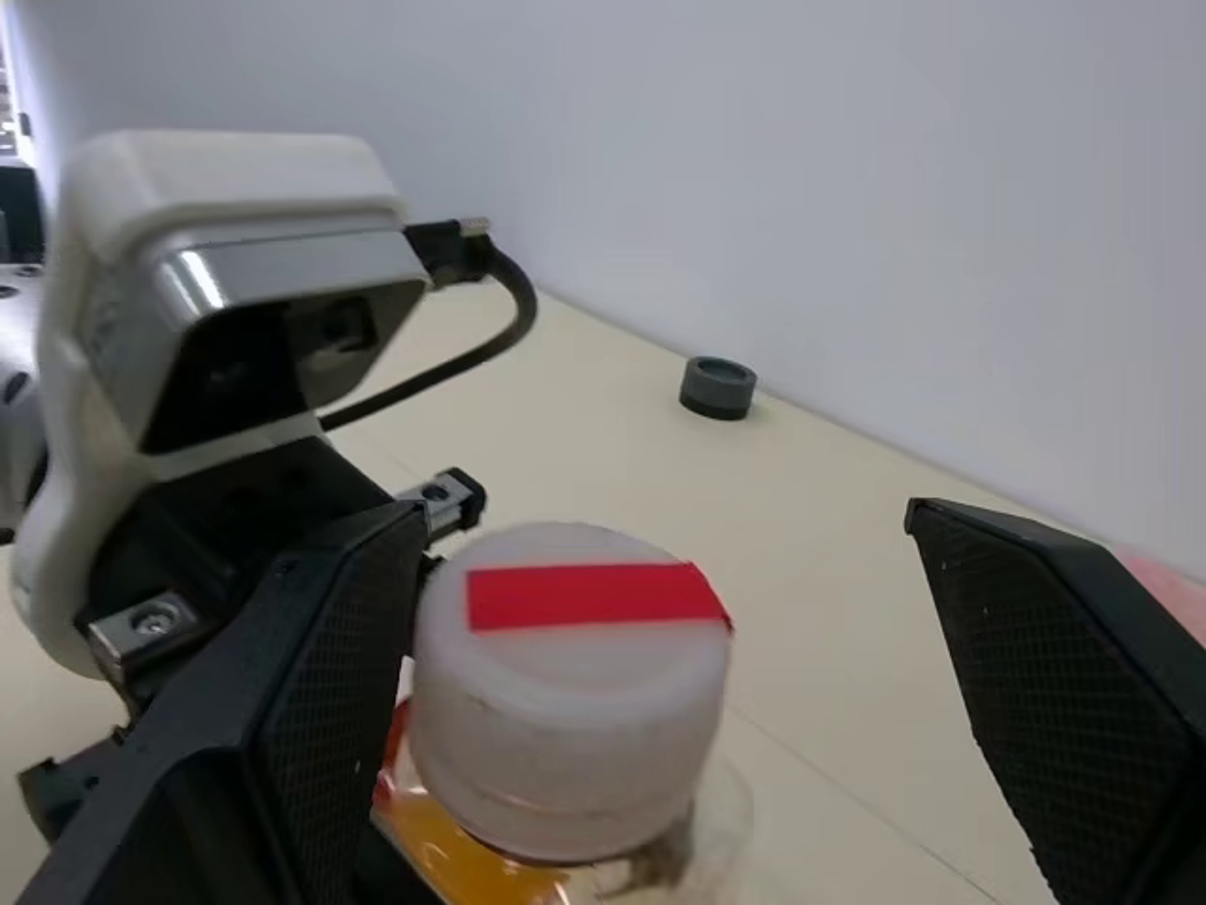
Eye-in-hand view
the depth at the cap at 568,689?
8.7 cm.
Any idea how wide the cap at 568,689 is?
4.0 cm.
